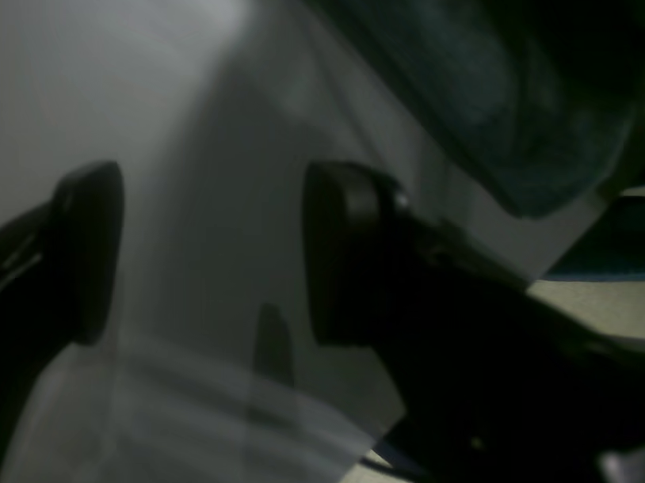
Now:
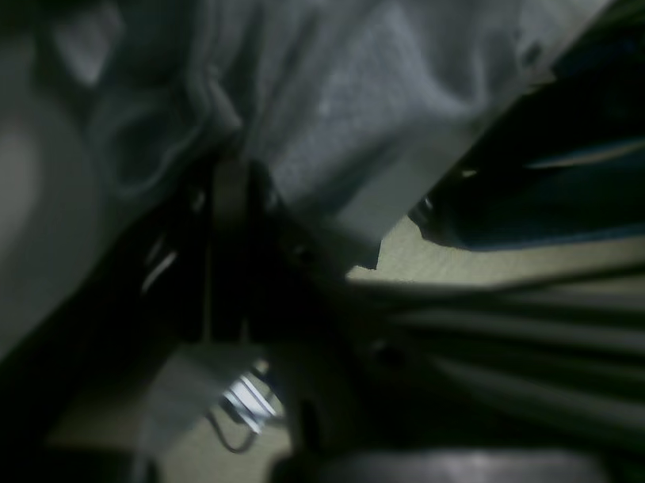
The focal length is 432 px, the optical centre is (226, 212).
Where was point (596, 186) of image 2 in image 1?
out of view
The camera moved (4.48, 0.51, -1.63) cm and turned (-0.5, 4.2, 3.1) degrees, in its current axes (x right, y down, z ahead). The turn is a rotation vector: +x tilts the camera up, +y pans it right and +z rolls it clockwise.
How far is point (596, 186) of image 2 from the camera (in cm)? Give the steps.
Same point in image 1: out of view, so can't triangulate
Depth by eye ≈ 85.5 cm
